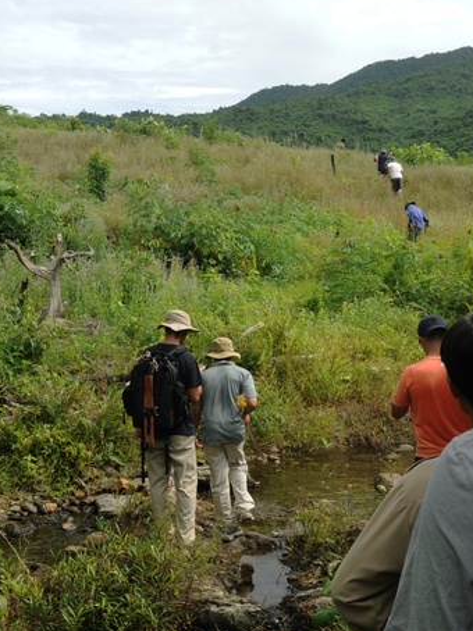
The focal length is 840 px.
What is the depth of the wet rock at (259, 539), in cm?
680.5
